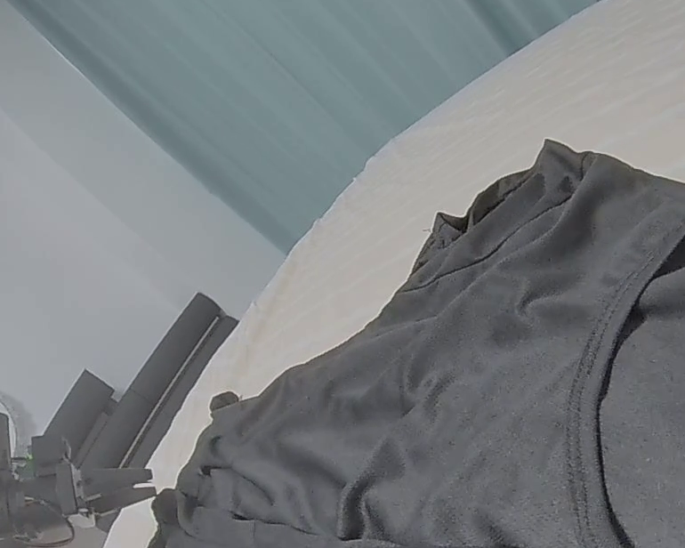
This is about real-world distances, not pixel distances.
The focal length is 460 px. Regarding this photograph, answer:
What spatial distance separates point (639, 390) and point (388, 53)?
1.68 meters

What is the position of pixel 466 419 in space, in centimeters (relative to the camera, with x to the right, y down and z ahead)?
(5.3, 6.4, 19.2)

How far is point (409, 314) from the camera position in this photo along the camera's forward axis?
320 millimetres

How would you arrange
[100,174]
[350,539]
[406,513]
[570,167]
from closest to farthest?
[406,513], [350,539], [570,167], [100,174]

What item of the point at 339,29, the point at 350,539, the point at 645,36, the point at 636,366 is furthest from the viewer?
the point at 339,29

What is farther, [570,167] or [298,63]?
[298,63]

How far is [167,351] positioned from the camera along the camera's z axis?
2103 mm

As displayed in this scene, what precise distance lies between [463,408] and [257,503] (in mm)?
181

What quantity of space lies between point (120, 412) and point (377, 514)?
2.04 meters

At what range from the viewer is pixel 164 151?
224.1 cm

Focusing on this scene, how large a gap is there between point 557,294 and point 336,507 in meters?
0.15

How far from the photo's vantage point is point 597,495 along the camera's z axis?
0.372 feet

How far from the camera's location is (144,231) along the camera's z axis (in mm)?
2146

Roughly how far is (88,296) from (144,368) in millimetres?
388

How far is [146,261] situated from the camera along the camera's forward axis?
84.08 inches

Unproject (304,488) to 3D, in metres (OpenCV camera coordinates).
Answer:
(-0.028, 0.126, 0.267)

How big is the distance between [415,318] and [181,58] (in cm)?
199.7

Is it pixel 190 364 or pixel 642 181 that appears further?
pixel 190 364

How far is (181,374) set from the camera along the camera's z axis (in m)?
2.09

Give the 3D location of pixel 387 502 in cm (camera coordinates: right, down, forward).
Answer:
(1.6, 10.3, 19.5)

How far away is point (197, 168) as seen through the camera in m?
2.34

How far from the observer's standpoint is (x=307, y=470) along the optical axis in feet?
0.93
